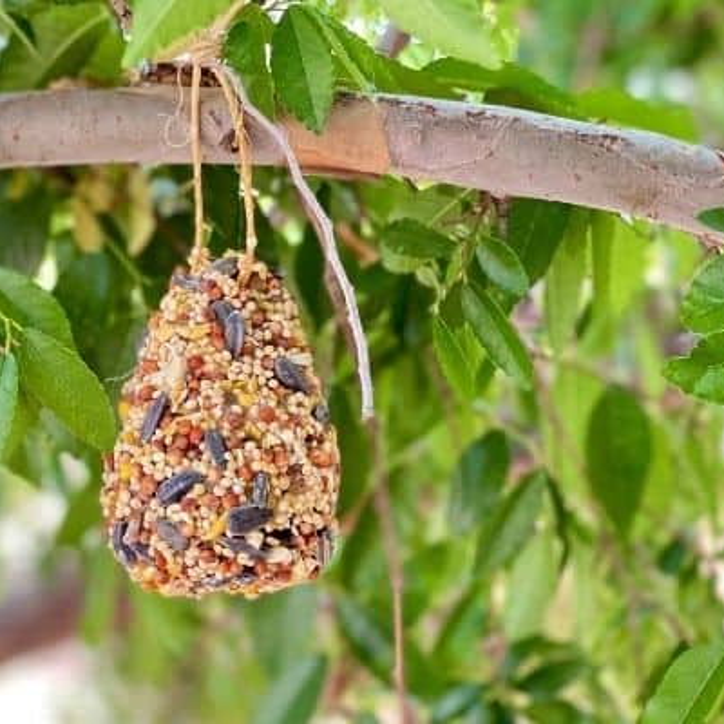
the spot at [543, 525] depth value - 778 mm.
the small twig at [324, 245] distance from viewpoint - 585 mm.
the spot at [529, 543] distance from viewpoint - 778 mm.
